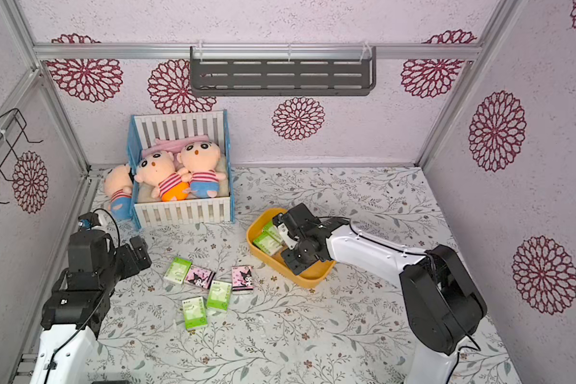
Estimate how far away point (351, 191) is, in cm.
117.7
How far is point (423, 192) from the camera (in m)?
1.16
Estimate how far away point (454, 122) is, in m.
1.11
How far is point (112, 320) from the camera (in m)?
0.90
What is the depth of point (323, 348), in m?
0.86
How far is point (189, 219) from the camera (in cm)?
106.7
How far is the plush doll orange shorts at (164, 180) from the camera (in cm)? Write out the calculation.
Actual span ≈ 11.0 cm
Endpoints: (151, 193), (177, 167)
Apparent span = √((177 - 151)² + (193 - 167)²) = 37 px
Focal length ≈ 360 px
Depth = focal length · actual span / apparent span = 360 · 11.0 / 37 = 107.0 cm
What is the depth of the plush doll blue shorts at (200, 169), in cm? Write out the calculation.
Actual span ≈ 16.7 cm
Endpoints: (195, 141), (206, 197)
Apparent span = √((206 - 195)² + (197 - 141)²) = 57 px
Depth = focal length · actual span / apparent span = 360 · 16.7 / 57 = 105.5 cm
